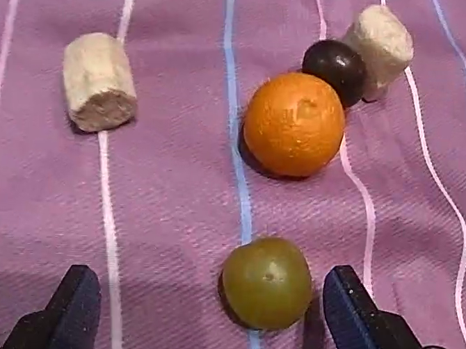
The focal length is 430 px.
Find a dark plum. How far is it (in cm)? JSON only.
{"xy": [334, 70], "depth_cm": 14.7}
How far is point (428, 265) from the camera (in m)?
0.140
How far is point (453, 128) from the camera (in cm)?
17.4
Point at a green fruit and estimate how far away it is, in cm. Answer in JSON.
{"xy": [266, 282], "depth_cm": 11.3}
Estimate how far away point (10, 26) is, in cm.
14.8
